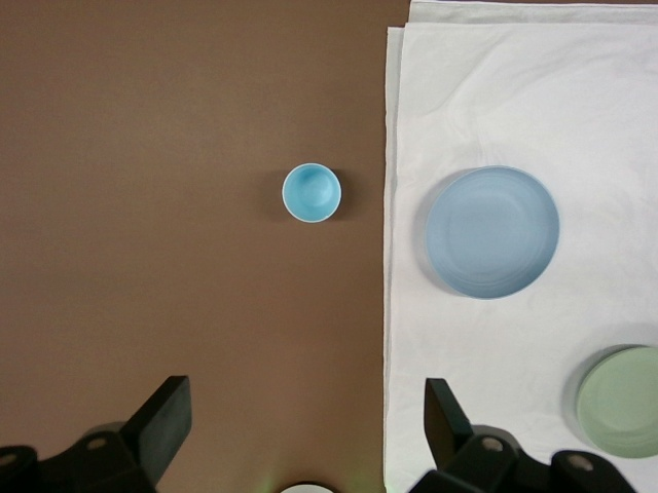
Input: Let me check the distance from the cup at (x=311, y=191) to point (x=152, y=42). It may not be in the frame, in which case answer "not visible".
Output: Approximately 0.305 m.
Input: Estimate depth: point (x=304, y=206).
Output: Approximately 0.588 m.
